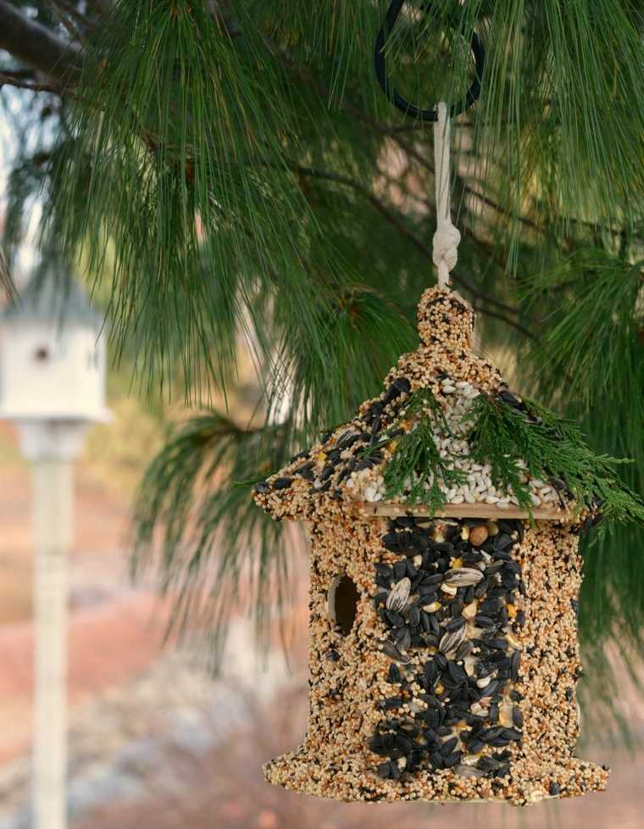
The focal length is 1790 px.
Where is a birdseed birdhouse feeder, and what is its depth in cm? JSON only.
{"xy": [441, 588], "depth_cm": 78.8}
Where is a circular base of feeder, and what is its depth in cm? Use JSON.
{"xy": [429, 784], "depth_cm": 76.9}
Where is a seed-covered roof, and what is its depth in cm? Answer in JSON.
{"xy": [437, 440], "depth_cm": 76.3}
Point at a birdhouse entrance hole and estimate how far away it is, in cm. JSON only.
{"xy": [343, 603], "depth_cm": 87.1}
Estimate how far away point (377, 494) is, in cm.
75.0
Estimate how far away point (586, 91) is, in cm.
77.5
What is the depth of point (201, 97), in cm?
78.2
